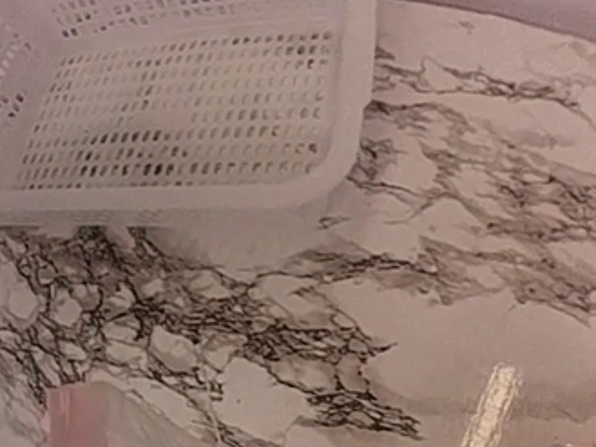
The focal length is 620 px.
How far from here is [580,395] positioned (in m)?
0.325

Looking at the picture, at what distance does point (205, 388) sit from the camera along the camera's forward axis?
372mm

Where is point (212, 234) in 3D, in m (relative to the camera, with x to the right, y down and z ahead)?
(-0.058, 0.007, 0.424)

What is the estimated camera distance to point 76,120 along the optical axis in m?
0.504

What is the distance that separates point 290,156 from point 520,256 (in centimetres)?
17.0

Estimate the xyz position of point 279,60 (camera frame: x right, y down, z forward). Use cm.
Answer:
(-1.2, -12.8, 48.2)

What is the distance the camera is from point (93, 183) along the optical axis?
0.464 m

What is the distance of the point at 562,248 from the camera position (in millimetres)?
368

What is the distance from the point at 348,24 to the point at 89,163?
24.2cm

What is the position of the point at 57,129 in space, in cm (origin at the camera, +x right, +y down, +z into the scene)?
(-20.4, -8.4, 50.4)

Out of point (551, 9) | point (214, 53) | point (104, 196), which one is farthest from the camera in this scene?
point (214, 53)

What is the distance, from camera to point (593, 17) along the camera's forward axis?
43.9 centimetres

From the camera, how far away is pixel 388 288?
0.380 metres

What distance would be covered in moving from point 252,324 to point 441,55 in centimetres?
24.7

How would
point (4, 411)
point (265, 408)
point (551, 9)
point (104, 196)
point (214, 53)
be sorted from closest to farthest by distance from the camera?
point (104, 196), point (265, 408), point (4, 411), point (551, 9), point (214, 53)

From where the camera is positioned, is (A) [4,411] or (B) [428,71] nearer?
(A) [4,411]

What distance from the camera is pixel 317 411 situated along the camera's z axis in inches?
13.85

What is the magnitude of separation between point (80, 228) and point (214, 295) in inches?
5.07

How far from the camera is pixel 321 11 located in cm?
48.8

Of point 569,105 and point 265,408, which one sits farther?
point 569,105

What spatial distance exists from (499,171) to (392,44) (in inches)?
5.45

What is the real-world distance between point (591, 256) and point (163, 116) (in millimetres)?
328
